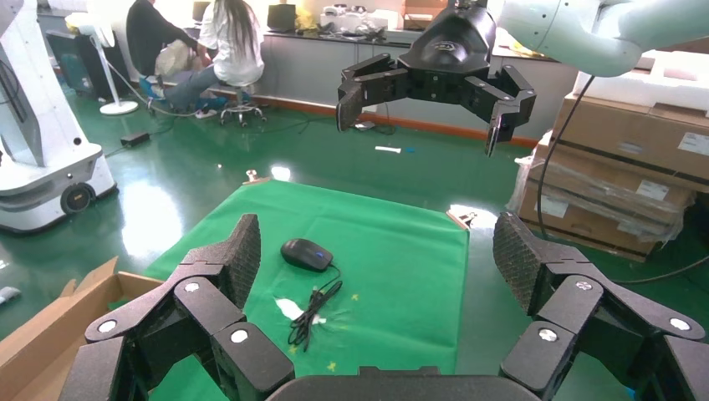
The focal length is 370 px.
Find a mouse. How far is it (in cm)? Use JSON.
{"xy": [306, 254], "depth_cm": 68.4}
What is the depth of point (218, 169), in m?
2.547
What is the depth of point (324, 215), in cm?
83.5
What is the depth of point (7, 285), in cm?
158.7
